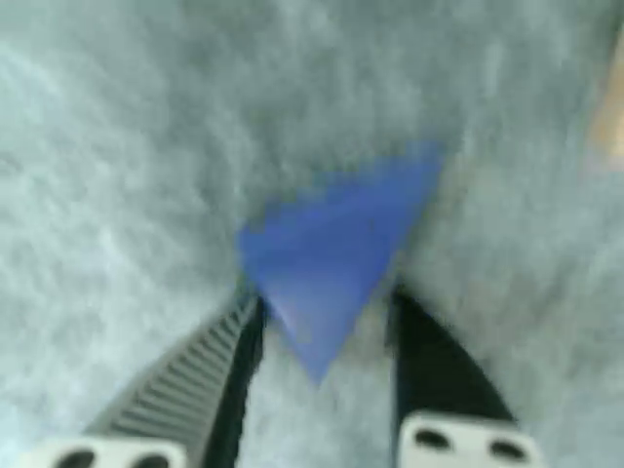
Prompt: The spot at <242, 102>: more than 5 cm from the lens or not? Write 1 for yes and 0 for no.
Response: 1

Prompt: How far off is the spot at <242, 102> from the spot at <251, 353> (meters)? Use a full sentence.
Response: The distance separating the spot at <251, 353> and the spot at <242, 102> is roughly 0.058 m.

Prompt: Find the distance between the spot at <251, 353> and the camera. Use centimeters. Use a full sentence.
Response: The range from the camera to the spot at <251, 353> is 10.6 cm.

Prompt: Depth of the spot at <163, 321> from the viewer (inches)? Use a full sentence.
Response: The spot at <163, 321> has a depth from the camera of 4.8 in.

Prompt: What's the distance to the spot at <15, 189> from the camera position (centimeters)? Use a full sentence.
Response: Seen from the camera, the spot at <15, 189> lies at a depth of 9.8 cm.

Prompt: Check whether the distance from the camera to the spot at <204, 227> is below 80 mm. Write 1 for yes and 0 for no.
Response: 0

